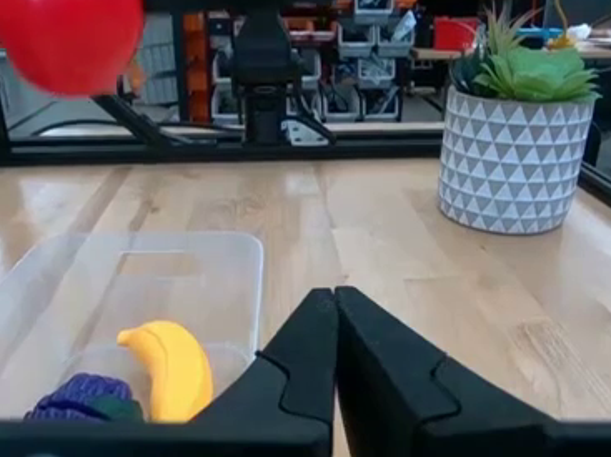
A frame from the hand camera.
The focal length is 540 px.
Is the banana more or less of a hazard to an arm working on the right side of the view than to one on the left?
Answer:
less
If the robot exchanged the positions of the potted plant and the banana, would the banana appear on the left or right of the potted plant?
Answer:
right
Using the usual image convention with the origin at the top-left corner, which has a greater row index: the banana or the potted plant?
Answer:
the banana
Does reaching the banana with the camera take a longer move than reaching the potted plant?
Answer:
no
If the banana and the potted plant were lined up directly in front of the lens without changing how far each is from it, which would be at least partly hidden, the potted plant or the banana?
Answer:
the potted plant
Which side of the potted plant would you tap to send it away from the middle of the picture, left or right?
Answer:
left
